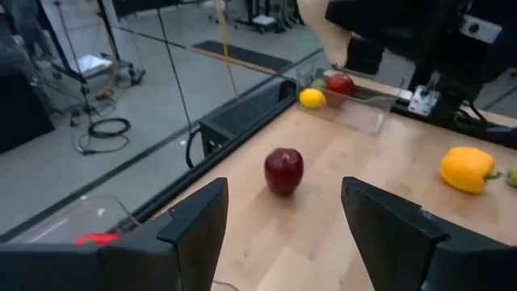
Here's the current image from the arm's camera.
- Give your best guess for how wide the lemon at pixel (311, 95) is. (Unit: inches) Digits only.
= 2.7
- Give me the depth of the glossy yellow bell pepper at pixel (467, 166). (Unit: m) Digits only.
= 0.474
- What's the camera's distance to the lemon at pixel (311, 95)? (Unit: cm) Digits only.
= 70.0
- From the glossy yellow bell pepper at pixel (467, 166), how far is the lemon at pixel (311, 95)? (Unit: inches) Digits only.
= 14.7
